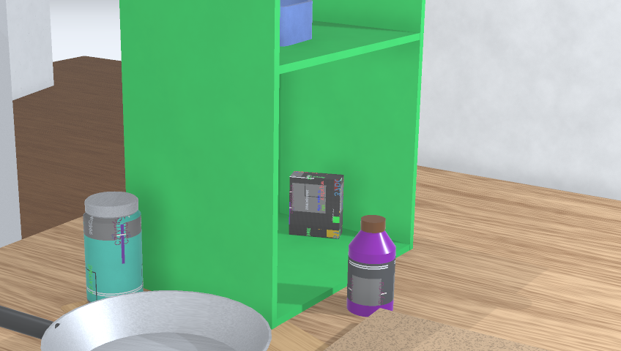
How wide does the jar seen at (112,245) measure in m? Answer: 0.07 m.
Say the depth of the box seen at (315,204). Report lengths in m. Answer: 1.46 m.
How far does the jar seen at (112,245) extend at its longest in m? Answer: 0.13 m.
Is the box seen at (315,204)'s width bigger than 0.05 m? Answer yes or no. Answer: Yes.
